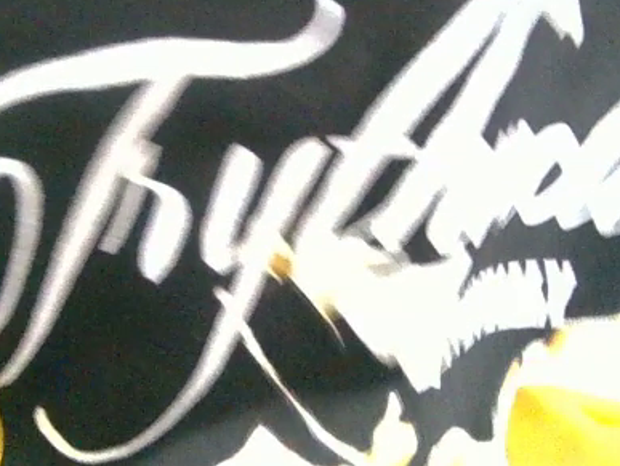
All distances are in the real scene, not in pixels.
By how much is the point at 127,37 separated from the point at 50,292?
4.0 cm

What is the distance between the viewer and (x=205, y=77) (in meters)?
0.094

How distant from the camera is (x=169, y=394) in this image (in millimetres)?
106

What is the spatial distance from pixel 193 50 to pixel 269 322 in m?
0.048

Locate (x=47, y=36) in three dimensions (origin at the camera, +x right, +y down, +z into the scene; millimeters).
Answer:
(-36, -27, 82)

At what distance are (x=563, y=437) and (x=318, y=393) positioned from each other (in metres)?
0.048

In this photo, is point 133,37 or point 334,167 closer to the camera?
point 133,37

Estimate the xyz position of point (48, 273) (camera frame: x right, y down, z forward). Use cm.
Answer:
(-3.9, 0.6, 9.1)

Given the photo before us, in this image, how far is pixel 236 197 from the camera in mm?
102

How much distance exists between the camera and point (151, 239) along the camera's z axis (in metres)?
0.097

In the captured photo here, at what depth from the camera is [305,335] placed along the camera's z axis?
0.379ft

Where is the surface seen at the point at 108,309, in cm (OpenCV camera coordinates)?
(-3.2, 1.2, 9.7)

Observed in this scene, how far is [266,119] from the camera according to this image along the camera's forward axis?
10.1cm

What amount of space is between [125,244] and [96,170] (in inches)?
0.49

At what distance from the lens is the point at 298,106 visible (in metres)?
0.103

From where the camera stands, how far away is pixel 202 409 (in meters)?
0.110

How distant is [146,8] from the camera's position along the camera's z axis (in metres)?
0.087

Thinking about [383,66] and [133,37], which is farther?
[383,66]

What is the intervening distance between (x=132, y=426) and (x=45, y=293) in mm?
28
